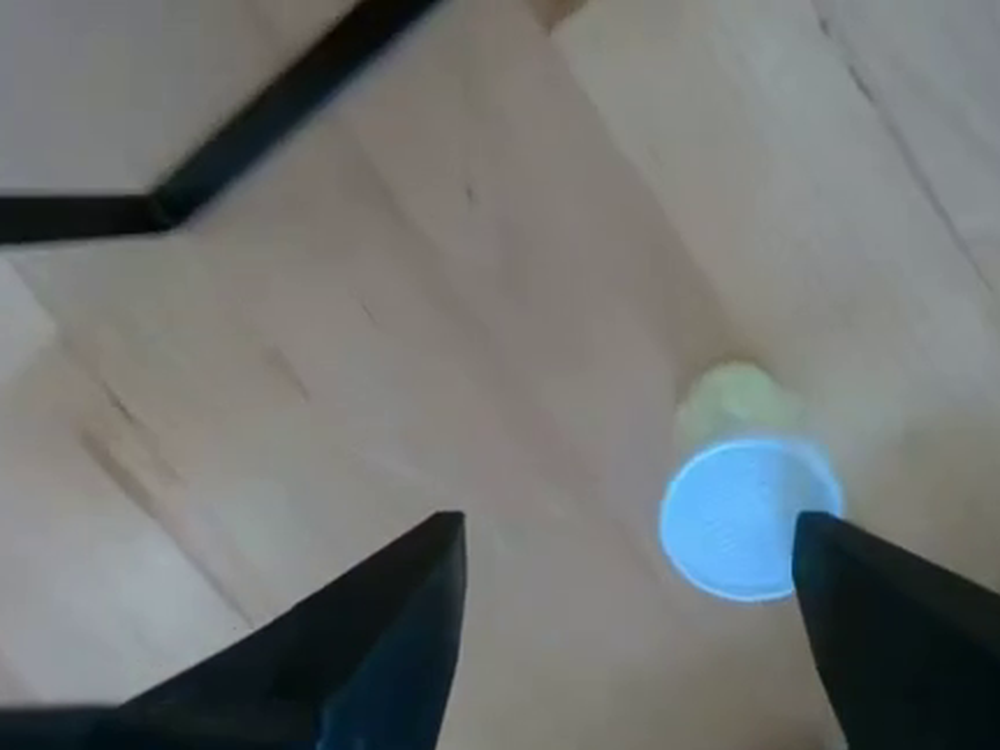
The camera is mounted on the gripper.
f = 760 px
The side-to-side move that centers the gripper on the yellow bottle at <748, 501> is 1.6 cm right.
